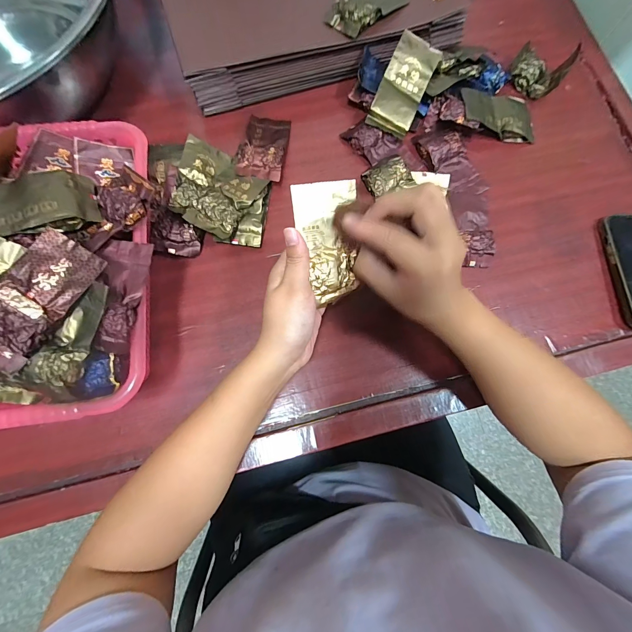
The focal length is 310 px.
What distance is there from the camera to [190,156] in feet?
1.26

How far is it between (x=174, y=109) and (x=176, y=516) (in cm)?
51.0

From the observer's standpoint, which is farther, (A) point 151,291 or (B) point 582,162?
(B) point 582,162

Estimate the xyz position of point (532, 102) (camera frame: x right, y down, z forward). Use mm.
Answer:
(319, -314, 457)

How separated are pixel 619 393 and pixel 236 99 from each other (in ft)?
4.83

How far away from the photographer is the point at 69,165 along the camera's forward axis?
0.33m

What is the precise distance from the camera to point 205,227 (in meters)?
0.36

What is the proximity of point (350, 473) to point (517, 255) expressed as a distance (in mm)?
374

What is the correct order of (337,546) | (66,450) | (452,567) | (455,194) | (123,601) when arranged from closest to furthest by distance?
1. (123,601)
2. (452,567)
3. (337,546)
4. (66,450)
5. (455,194)

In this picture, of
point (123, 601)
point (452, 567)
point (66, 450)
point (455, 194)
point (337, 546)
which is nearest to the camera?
point (123, 601)

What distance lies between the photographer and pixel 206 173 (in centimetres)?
39.2

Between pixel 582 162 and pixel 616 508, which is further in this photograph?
pixel 582 162

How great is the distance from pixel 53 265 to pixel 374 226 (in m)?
0.26

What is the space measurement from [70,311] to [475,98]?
53.7 centimetres

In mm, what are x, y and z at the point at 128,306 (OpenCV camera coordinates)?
(-165, -8, 274)

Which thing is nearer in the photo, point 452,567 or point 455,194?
point 452,567

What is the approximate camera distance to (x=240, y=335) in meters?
0.36

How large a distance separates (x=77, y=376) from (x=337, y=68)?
49.1cm

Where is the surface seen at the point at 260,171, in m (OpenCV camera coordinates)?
(-0.070, -0.182, 0.390)

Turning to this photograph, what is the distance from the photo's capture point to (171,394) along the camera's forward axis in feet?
1.13

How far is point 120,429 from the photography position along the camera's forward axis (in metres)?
0.33

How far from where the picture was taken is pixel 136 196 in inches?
11.62

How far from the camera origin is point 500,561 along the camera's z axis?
0.26m
